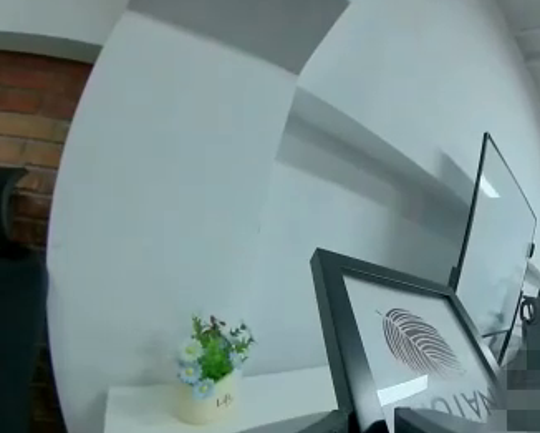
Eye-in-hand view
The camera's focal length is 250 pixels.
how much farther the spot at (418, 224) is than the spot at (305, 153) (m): 0.206
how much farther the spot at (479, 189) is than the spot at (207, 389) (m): 0.409
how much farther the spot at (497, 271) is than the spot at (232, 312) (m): 0.333
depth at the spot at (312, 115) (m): 0.751
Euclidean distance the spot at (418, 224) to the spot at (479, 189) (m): 0.338
